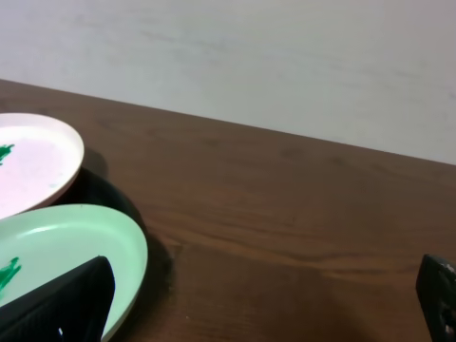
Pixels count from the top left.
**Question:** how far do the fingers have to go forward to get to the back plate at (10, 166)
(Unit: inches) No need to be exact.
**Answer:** Around 10 inches forward.

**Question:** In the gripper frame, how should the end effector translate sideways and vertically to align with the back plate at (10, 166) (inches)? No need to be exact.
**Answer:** Move the gripper 11 inches to the left and 3 inches down.

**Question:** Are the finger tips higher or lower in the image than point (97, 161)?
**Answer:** In the image, the finger tips appear lower than point (97, 161).

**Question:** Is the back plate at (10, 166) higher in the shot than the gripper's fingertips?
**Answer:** Yes.

